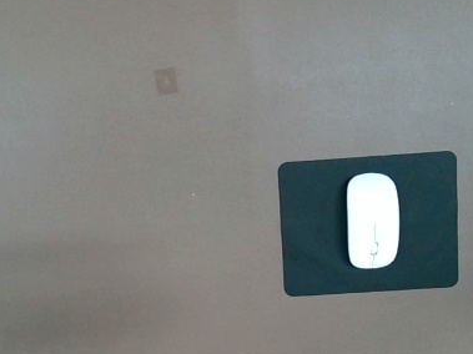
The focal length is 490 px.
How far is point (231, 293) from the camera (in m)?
0.59
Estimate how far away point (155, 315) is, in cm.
59.7
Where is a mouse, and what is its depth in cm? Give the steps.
Pixel: (372, 200)
Edges: (371, 172), (374, 268)
Span in pixels = √((374 − 371)² + (268 − 172)²) = 96 px
True span ≈ 11.3 cm
Distance from the camera = focal length × true span / span in pixels = 490 × 11.3 / 96 = 57.7 cm
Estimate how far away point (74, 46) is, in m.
0.56
